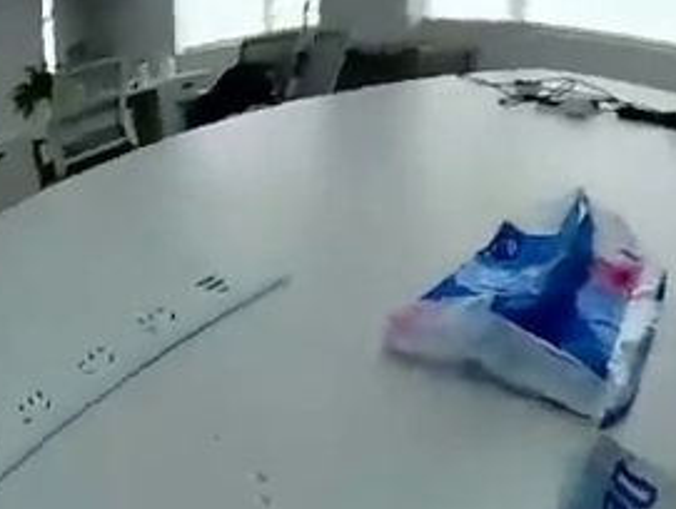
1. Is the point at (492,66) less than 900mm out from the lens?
no
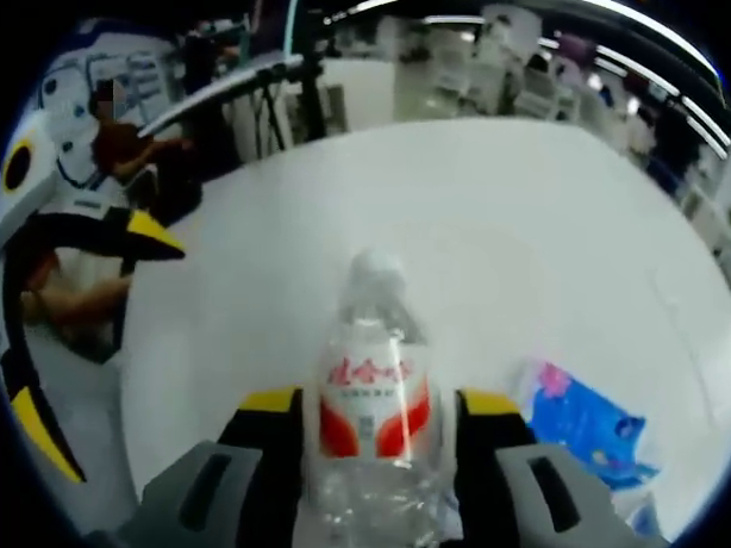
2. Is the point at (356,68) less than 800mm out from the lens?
no
